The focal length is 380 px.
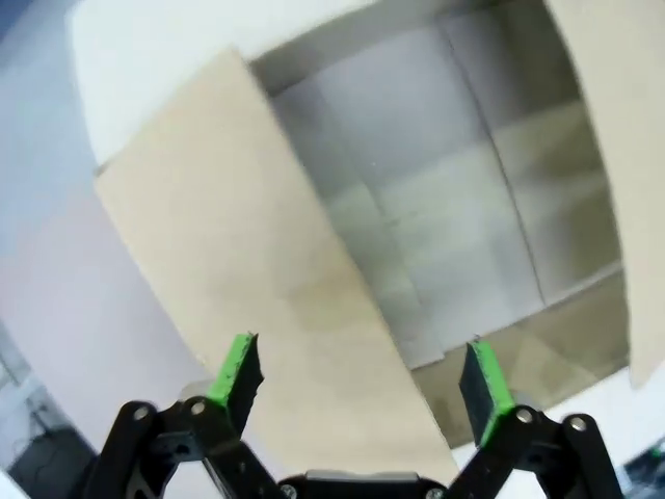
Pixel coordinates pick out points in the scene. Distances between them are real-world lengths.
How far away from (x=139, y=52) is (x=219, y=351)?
0.18m

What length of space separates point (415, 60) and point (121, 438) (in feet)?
0.89

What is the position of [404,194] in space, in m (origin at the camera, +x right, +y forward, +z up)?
(0.053, 0.271, 0.044)

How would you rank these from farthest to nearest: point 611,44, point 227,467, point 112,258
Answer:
point 112,258 > point 611,44 > point 227,467

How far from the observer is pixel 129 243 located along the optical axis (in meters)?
0.19

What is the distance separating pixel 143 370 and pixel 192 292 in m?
0.23

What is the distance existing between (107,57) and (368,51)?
6.85 inches

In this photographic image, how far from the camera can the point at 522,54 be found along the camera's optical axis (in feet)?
0.74

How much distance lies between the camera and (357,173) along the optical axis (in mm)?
268

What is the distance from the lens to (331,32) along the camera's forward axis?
6.94 inches

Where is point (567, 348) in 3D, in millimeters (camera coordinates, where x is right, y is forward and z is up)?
(174, 236, -69)

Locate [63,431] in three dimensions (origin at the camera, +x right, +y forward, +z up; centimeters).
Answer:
(-141.6, 146.4, -93.0)

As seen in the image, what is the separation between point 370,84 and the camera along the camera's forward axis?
0.25 metres

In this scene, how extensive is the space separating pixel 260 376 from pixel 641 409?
28.0cm

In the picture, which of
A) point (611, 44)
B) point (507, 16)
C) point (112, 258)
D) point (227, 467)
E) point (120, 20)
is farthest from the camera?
point (112, 258)

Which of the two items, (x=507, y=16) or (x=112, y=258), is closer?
(x=507, y=16)

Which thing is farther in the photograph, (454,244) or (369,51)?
(454,244)

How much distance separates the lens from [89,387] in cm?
37.4

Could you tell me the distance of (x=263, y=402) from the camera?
213 millimetres

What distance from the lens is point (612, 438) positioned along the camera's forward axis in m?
0.21

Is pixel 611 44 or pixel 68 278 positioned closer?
pixel 611 44

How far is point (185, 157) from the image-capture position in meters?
0.15

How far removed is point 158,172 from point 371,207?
157 millimetres
